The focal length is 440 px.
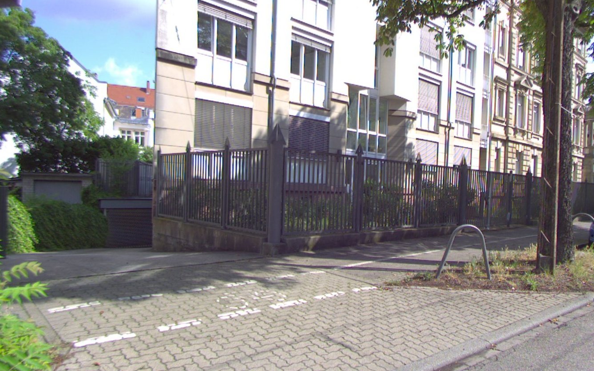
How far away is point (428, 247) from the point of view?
9.83 m

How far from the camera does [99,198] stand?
25073 millimetres

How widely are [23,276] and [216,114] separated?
8964 millimetres

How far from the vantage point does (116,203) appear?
1009 inches

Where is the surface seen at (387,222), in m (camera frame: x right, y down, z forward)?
(2.45, 0.96, 11.75)

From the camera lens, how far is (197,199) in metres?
11.4

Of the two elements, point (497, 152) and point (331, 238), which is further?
point (497, 152)

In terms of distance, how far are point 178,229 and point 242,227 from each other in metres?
2.45

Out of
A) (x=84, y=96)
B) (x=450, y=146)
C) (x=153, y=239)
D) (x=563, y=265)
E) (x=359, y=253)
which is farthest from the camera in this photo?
(x=84, y=96)

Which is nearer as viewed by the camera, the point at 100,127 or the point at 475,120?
the point at 475,120

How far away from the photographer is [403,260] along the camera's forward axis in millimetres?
8282

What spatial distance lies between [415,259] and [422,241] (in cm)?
270

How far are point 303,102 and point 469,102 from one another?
516 inches

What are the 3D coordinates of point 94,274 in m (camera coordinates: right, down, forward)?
(-2.85, 1.21, 6.44)

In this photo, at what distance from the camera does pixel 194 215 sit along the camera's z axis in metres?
11.3

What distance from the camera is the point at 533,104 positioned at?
101 feet

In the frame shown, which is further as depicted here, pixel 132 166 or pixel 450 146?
pixel 132 166

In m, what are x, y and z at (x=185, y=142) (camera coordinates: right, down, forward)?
(-3.37, -1.27, 13.80)

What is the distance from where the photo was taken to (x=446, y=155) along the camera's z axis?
2360cm

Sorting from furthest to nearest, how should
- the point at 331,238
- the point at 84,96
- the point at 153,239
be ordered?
the point at 84,96 → the point at 153,239 → the point at 331,238

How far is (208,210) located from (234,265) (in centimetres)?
365

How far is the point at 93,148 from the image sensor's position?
30.8 meters

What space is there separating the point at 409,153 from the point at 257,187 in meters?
13.8
